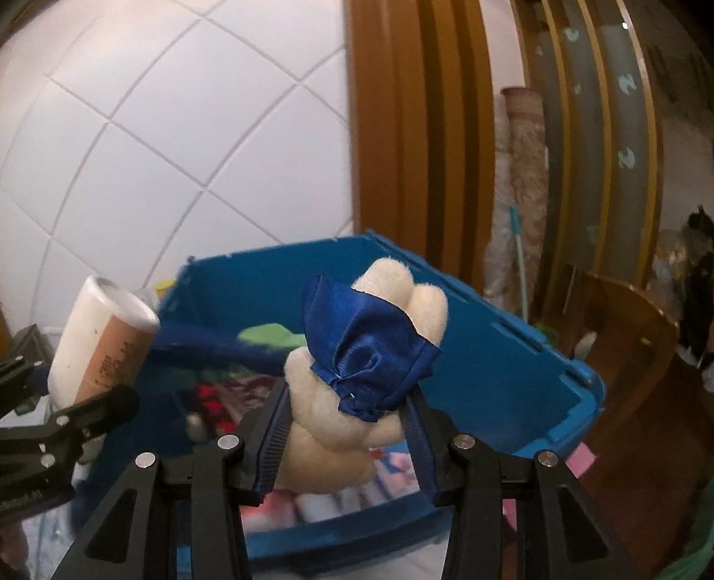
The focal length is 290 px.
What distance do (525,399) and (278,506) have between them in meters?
0.27

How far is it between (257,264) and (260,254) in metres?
0.02

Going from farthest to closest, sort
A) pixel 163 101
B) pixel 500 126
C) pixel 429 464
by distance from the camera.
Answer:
pixel 500 126 → pixel 163 101 → pixel 429 464

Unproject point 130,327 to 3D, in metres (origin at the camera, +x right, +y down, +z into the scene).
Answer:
(-0.100, 0.015, 0.100)

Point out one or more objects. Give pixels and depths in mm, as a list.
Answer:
- blue satin bow (367,355): 93 mm
- crate (504,365): 272 mm
- bottle (103,346): 91 mm
- cream plush toy (334,431): 96 mm

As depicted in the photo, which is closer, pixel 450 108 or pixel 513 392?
pixel 513 392

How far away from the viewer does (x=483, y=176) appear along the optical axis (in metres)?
0.85

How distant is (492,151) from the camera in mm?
826

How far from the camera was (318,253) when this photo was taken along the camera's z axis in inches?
24.49

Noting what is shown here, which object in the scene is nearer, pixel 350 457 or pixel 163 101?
pixel 350 457

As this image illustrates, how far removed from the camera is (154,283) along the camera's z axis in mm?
748

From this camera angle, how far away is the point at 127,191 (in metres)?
0.62

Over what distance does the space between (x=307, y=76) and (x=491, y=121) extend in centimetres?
60.1

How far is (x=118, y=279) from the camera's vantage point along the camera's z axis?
0.69 m

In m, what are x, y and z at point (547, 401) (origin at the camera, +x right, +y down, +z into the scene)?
(0.178, 0.099, 0.214)

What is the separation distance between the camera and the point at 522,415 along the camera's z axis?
0.24 m

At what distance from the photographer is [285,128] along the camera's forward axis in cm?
73.7

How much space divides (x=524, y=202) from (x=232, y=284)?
103.5 centimetres
